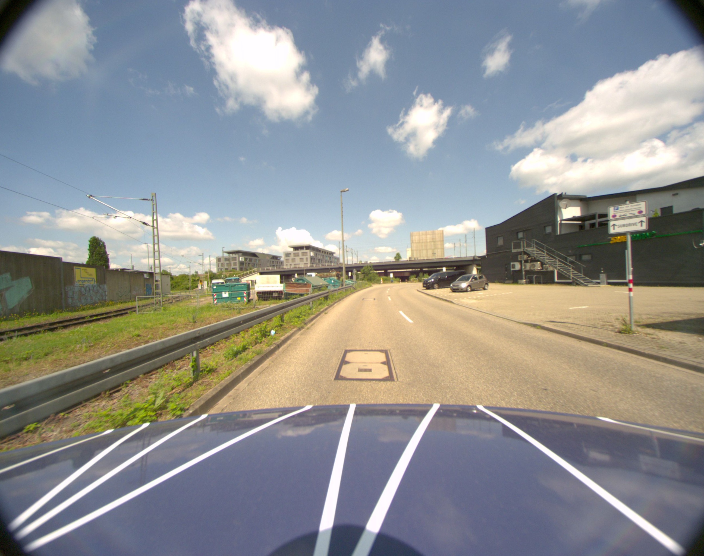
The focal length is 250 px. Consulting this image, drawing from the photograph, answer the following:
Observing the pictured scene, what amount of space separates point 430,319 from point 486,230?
90.6 feet

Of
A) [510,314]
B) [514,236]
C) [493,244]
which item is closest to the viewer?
[510,314]

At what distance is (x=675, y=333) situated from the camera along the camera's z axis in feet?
20.1

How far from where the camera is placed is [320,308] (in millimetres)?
12859

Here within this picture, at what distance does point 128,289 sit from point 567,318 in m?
38.3

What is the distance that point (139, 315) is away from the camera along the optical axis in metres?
15.1

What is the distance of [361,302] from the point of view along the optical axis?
18.6m

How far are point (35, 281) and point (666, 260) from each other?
4124 cm

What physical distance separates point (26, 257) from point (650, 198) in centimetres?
4416

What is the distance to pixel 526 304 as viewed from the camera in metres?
13.2

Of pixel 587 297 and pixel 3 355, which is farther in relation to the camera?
pixel 587 297

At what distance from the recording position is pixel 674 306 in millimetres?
10427

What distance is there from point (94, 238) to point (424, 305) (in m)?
88.9

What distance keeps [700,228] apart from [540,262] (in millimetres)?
9394

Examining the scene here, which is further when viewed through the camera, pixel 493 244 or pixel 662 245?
pixel 493 244

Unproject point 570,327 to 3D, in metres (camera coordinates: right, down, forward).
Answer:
(6.75, 1.45, 7.69)

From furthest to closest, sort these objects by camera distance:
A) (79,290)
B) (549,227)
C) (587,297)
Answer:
(549,227) > (79,290) > (587,297)

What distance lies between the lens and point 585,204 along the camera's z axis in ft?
78.4

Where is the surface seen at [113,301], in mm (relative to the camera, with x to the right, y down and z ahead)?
(-23472, 2011, 24151)

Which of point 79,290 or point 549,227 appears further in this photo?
point 549,227

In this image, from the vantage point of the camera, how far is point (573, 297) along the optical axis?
50.8 feet

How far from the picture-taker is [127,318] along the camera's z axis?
15.5 m

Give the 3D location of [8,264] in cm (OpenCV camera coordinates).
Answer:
(-1965, -92, 1409)
